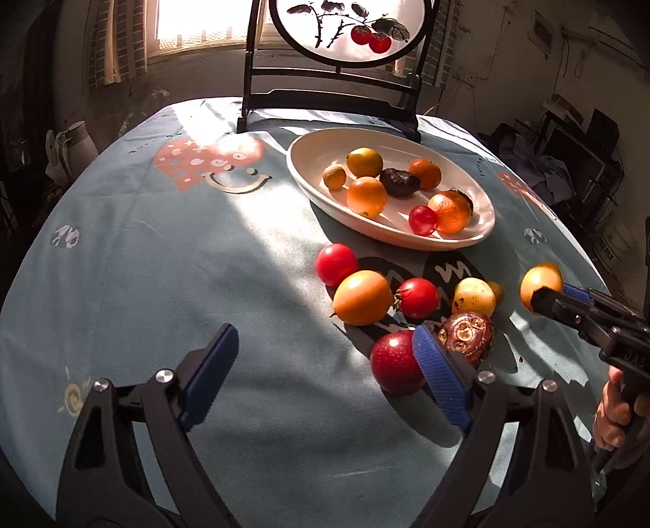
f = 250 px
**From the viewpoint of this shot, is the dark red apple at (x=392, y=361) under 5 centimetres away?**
No.

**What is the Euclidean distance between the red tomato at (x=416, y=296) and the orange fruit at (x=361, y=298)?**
4.4 centimetres.

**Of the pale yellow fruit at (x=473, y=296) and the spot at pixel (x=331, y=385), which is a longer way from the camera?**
The pale yellow fruit at (x=473, y=296).

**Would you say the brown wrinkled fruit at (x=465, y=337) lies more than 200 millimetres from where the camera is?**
No.

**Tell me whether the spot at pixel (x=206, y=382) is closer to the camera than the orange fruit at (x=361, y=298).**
Yes.

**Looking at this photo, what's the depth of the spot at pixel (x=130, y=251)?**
16.8 centimetres.

